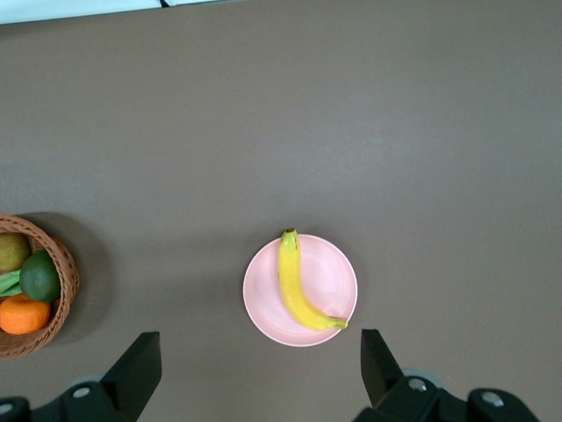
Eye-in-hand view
What distance separates the surface at [528, 204] from the camera?
a: 99.8 centimeters
b: 58.4 centimeters
c: 170.6 centimeters
d: 34.2 centimeters
Answer: b: 58.4 centimeters
how far away is the surface at [528, 204] from the surface at [212, 13]
a: 118.4 centimeters
b: 64.0 centimeters
Answer: b: 64.0 centimeters
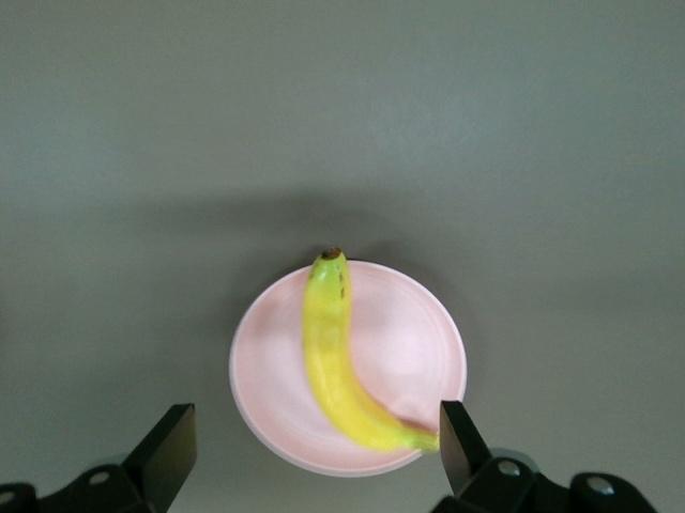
What distance separates the surface at [128, 52] from the camera?
a: 66.7 centimeters
b: 136.3 centimeters
c: 16.0 centimeters
d: 32.7 centimeters
Answer: d: 32.7 centimeters
how far away is the surface at [337, 193] from the surface at [346, 260]
a: 10.2 centimeters
b: 5.7 centimeters
Answer: b: 5.7 centimeters
